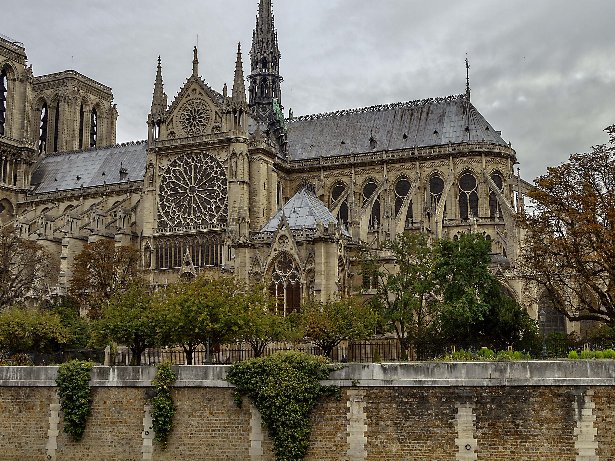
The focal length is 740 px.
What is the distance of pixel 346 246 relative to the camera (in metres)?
41.6

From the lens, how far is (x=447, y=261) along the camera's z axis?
1262 inches

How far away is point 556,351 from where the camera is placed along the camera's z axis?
27033 mm

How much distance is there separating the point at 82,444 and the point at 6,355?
8.40 metres

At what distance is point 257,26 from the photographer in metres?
67.0

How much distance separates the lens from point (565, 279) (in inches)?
1335

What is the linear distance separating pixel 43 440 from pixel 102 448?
8.66ft

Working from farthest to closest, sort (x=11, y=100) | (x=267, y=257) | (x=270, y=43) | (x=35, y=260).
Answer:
(x=11, y=100) → (x=270, y=43) → (x=35, y=260) → (x=267, y=257)

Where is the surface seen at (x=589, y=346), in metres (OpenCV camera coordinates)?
(10.37, 4.28, 26.69)

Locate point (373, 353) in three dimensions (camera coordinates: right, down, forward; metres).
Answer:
(3.01, 5.54, 33.47)

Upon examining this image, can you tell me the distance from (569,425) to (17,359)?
22.2 meters

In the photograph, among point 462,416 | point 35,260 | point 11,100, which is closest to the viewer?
point 462,416

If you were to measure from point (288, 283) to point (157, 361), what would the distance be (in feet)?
25.8

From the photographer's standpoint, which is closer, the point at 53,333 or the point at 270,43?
the point at 53,333

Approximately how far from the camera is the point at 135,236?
59.1 m

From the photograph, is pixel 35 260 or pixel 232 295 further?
pixel 35 260

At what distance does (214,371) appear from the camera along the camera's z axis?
24.7 meters

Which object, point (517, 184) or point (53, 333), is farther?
point (517, 184)

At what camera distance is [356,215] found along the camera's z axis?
53.9 m

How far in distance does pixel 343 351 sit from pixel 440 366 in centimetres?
1250

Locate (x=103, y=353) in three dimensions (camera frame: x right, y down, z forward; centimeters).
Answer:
(-855, 520, 3224)

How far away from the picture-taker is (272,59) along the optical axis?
66.6 meters

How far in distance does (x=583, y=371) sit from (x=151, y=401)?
13.9 meters
